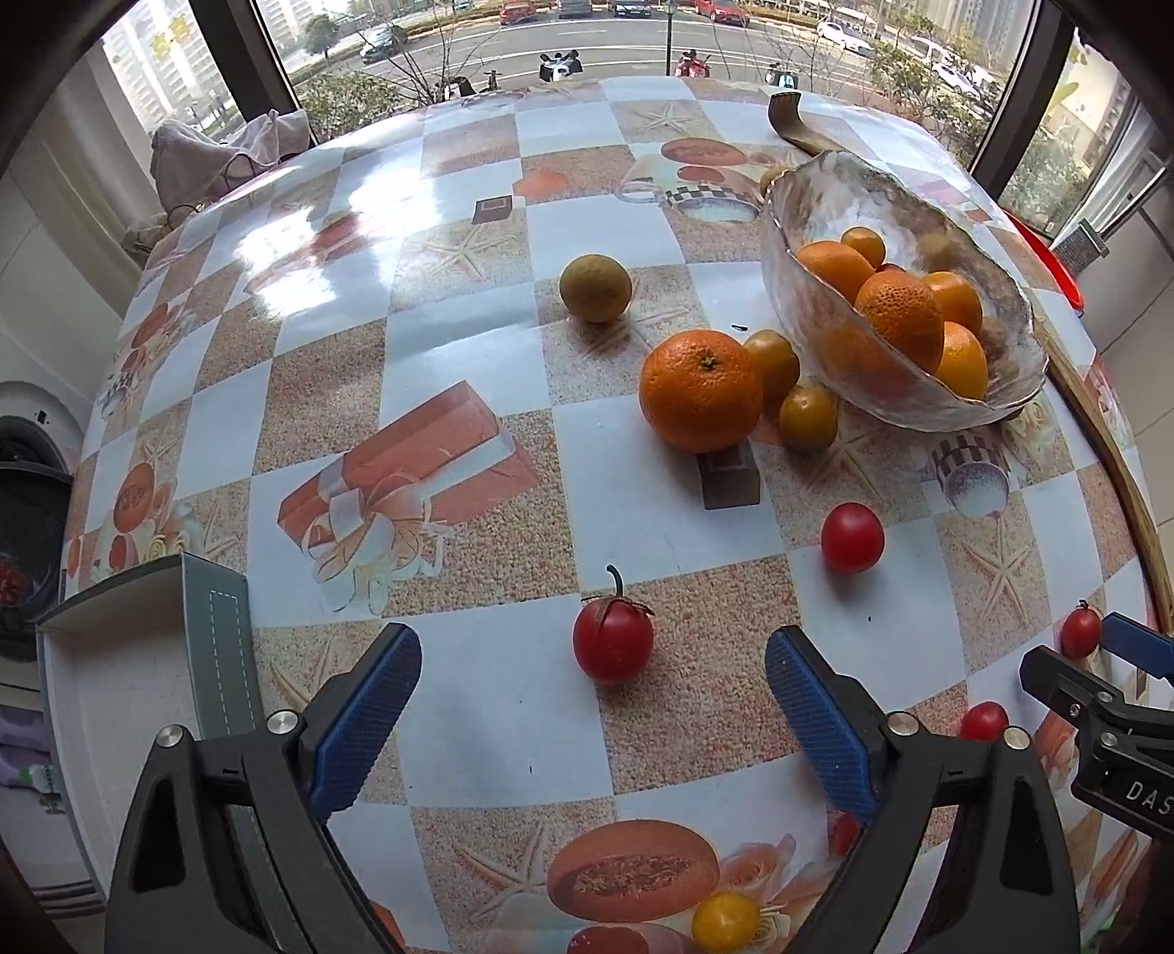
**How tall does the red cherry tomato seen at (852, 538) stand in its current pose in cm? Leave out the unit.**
1.7

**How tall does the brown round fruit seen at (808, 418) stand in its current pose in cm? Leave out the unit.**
2.0

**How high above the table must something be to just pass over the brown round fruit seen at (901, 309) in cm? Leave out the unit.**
5.8

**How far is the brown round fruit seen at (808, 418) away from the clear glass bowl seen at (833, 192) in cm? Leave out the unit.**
12.1

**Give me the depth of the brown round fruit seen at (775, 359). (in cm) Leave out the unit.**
13.6

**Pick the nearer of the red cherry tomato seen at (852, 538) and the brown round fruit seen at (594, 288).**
red cherry tomato

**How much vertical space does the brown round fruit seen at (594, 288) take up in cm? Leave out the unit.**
2.3

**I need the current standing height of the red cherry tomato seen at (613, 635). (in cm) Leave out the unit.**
1.8

